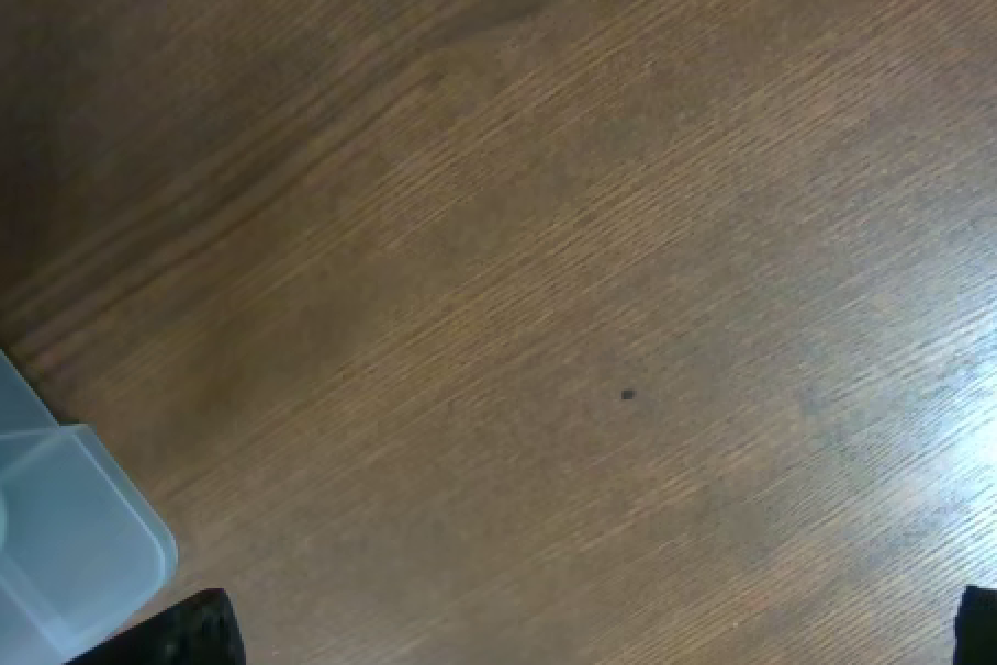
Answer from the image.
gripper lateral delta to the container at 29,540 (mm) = left by 234
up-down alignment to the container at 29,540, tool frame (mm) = down by 117
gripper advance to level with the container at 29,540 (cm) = 17
